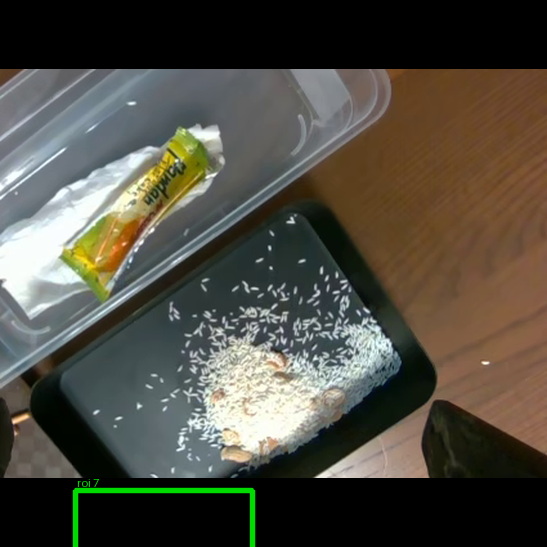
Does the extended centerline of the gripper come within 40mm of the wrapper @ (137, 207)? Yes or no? No.
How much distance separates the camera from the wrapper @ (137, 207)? 304mm.
